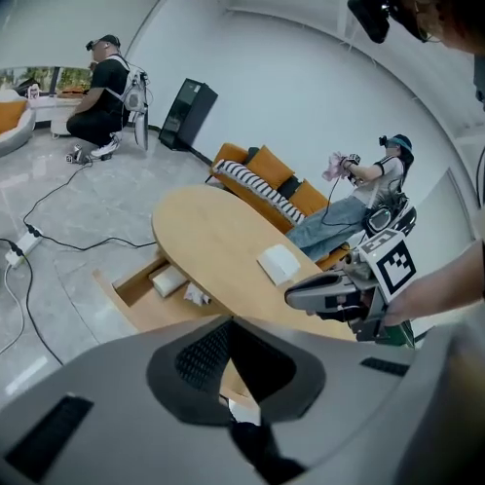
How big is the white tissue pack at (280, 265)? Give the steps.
Actual size: about 10.2 cm
Edges: (268, 248), (290, 279)
Size in pixels = sqrt((290 - 268)^2 + (279 - 248)^2) = 38 px
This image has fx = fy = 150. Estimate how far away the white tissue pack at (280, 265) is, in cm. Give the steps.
Depth = focal length * actual size / size in pixels = 150 * 10.2 / 38 = 40.3 cm
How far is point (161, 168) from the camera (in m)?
1.365
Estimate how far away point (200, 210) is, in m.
0.430
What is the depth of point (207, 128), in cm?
192.3
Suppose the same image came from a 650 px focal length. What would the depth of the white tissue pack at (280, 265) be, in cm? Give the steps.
Depth = focal length * actual size / size in pixels = 650 * 10.2 / 38 = 174.5 cm
